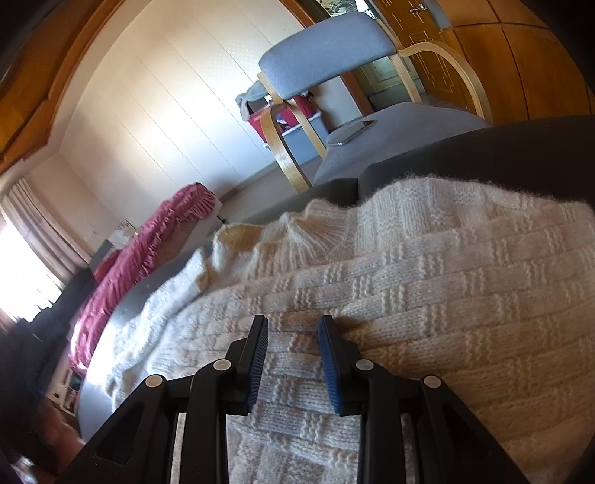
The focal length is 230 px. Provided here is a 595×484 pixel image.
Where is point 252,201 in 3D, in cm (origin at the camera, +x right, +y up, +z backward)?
(-37.6, 56.3, -209.8)

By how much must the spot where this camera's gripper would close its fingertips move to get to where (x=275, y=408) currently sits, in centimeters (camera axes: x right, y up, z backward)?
(-0.9, -3.5, 3.4)

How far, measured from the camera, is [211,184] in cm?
255.4

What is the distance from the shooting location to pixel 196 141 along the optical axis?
2.161 metres

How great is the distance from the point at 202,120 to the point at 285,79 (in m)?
1.900

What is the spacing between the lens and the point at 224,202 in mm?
2670

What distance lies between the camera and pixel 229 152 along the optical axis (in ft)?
7.450

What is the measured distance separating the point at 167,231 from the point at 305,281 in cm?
152.7

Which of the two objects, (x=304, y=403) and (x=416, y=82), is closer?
(x=304, y=403)

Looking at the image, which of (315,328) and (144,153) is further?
(144,153)

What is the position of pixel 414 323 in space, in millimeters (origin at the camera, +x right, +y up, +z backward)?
(54, -28, -90)

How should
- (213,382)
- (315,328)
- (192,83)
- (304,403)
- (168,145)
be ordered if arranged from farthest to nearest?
1. (168,145)
2. (192,83)
3. (315,328)
4. (304,403)
5. (213,382)

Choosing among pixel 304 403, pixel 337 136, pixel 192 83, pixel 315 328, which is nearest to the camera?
pixel 304 403

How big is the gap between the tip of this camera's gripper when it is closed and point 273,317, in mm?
16

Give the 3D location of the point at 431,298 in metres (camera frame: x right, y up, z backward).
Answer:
(0.064, -0.017, -0.091)

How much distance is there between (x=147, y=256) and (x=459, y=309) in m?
1.470

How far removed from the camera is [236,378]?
7.3 cm

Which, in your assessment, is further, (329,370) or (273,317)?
(273,317)

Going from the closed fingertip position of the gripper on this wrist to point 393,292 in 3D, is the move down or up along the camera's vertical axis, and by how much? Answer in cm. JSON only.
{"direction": "up", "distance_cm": 2.1}

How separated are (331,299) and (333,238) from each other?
0.184ft

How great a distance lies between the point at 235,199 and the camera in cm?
246.0

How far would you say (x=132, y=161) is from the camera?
2266 mm

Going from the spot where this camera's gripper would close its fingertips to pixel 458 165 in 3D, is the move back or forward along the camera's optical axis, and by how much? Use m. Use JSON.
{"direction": "forward", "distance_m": 0.037}

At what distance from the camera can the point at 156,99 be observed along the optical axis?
1.750 meters

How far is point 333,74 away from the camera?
0.577m

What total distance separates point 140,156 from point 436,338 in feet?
10.618

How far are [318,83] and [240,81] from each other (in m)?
1.722
